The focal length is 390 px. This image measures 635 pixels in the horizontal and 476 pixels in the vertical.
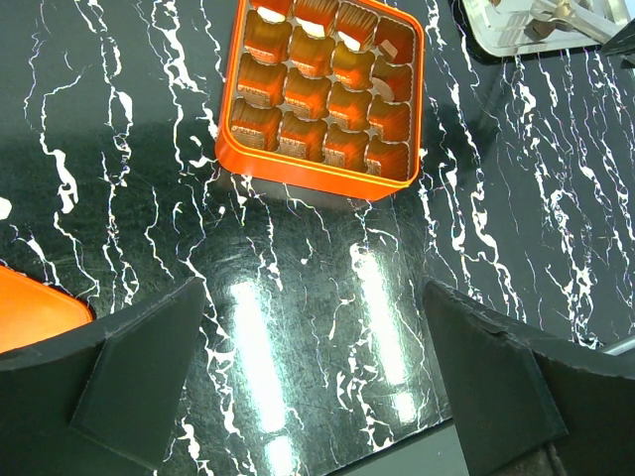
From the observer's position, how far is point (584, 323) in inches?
19.72

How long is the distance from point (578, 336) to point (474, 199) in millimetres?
231

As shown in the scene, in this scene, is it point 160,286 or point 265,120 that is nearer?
point 160,286

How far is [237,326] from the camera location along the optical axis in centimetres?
34.2

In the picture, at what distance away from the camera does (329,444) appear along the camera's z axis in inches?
14.07

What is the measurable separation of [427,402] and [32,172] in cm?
41.7

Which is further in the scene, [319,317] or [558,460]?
[319,317]

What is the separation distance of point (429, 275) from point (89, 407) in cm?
38.6

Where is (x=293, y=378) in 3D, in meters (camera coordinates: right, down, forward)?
(-0.024, 0.125, 0.353)

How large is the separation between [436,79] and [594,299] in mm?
361

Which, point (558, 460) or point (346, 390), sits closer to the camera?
point (558, 460)

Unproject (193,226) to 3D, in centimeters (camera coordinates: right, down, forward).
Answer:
(-11.0, -1.3, 34.0)

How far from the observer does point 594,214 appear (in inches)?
21.17

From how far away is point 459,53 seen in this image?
1.596 ft

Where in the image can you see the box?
[317,174]

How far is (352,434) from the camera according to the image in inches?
14.43

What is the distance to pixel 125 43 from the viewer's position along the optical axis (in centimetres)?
34.0

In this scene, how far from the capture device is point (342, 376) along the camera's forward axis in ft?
1.217
